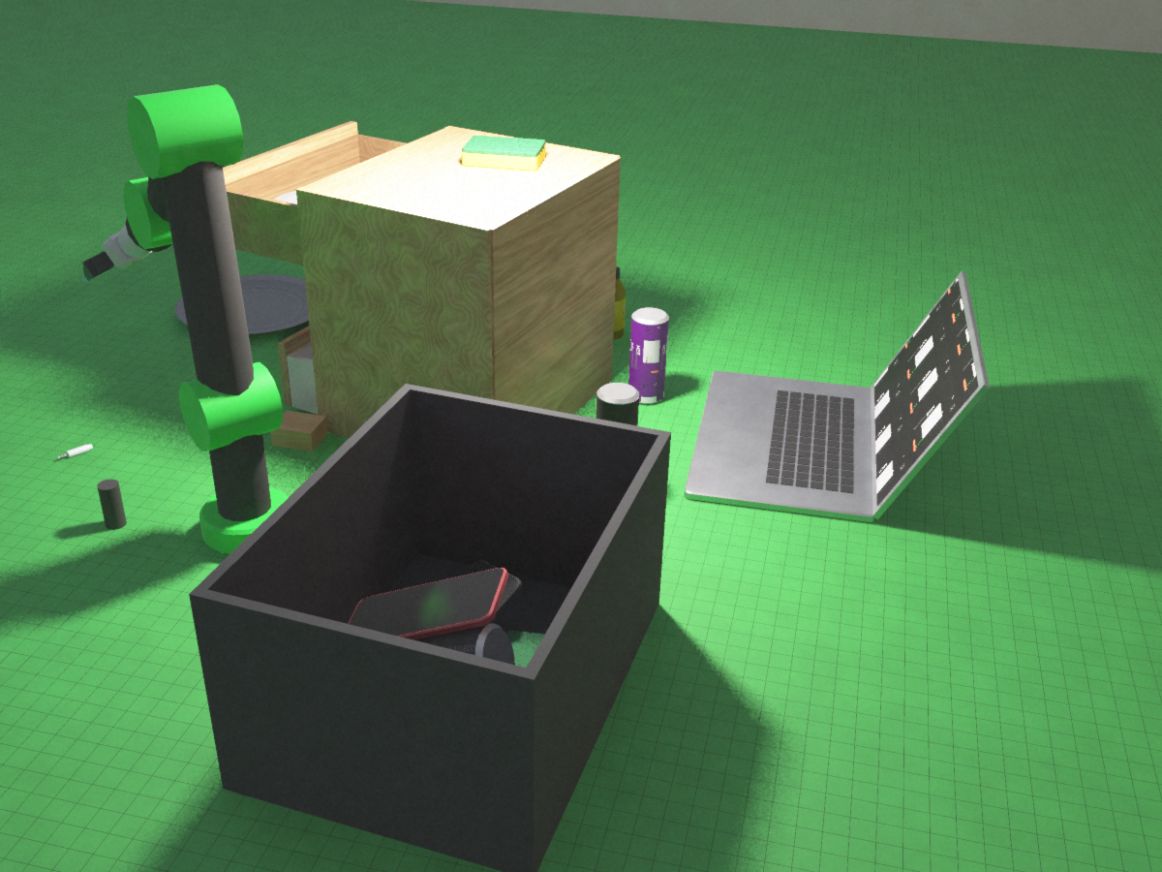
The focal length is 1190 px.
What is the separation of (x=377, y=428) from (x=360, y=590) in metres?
0.176

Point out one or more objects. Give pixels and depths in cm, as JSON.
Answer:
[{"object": "block", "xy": [300, 431], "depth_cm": 158.7}, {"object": "sponge", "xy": [504, 153], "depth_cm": 156.0}]

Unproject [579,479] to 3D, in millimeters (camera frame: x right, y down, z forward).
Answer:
(-2, 46, 1271)

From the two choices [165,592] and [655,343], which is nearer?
[165,592]

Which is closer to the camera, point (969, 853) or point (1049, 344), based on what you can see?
point (969, 853)

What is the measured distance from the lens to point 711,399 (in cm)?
172.8

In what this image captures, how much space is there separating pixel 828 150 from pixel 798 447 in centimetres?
148.7

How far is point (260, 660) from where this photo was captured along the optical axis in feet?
3.211

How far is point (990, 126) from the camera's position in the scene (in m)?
3.116

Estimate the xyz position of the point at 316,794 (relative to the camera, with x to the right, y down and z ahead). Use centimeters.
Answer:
(-23.1, 31.2, 103.8)

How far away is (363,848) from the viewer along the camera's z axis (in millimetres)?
1024

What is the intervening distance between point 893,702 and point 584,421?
0.422 m

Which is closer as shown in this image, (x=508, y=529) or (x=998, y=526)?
(x=508, y=529)

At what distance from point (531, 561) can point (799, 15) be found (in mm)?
3366

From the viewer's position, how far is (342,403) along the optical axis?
5.268 feet

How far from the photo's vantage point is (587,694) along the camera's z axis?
1067 mm

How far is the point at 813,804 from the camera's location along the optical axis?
3.538 feet

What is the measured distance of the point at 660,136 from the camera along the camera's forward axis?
2963 mm
